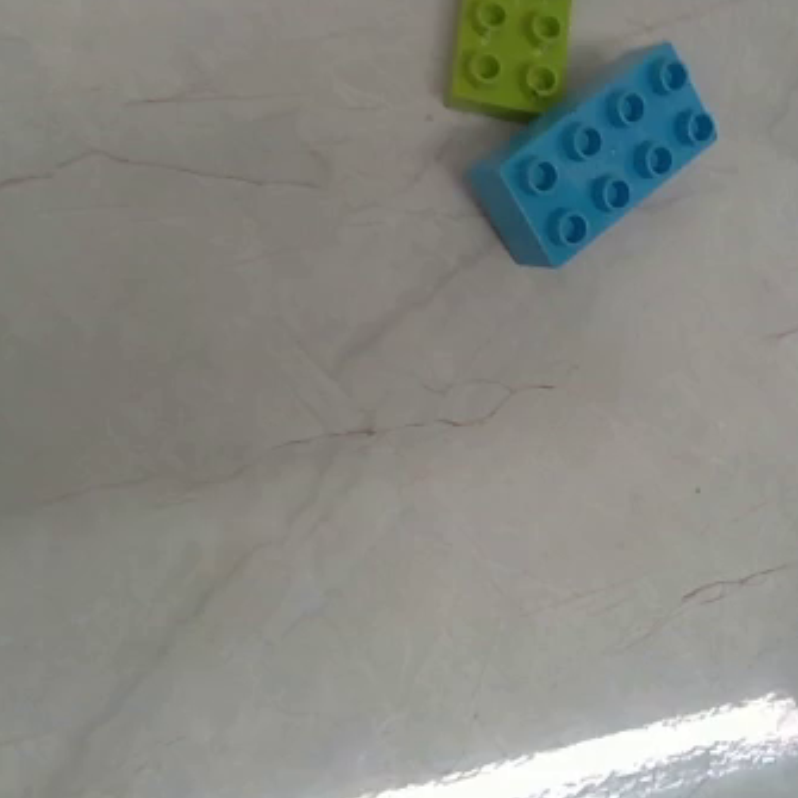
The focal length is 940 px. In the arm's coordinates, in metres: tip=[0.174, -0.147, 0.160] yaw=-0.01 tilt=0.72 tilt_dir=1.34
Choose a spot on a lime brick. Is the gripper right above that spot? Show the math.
Lime brick: pixel (513, 1)
Spot straight below the gripper: (254, 558)
Offset right in the picture ≈ 0.069 m
Offset up in the picture ≈ 0.153 m
Picture right, in the arm's axes = (cos(yaw), sin(yaw)) = (cos(-0.01), sin(-0.01)) = (1.000, -0.010)
Picture up, in the arm's axes = (-sin(yaw), cos(yaw)) = (0.010, 1.000)
Move = offset right · picture right + offset up · picture up = 0.069 · (1.000, -0.010) + 0.153 · (0.010, 1.000) = (0.071, 0.152) m
New position = tip + move = (0.174, -0.147) + (0.071, 0.152) = (0.245, 0.005) m
Length of the move = √(0.071² + 0.152²) = 0.168 m
Lined up (within 0.02 m)? 0.168 ≥ 0.02, so no
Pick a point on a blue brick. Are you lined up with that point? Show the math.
Blue brick: pixel (596, 156)
Spot straight below the gripper: (254, 558)
Offset right in the picture ≈ 0.083 m
Offset up in the picture ≈ 0.100 m
Picture right, in the arm's axes = (cos(yaw), sin(yaw)) = (cos(-0.01), sin(-0.01)) = (1.000, -0.010)
Picture up, in the arm's axes = (-sin(yaw), cos(yaw)) = (0.010, 1.000)
Move = offset right · picture right + offset up · picture up = 0.083 · (1.000, -0.010) + 0.100 · (0.010, 1.000) = (0.084, 0.099) m
New position = tip + move = (0.174, -0.147) + (0.084, 0.099) = (0.258, -0.048) m
Length of the move = √(0.084² + 0.099²) = 0.130 m
Lined up (within 0.02 m)? 0.130 ≥ 0.02, so no
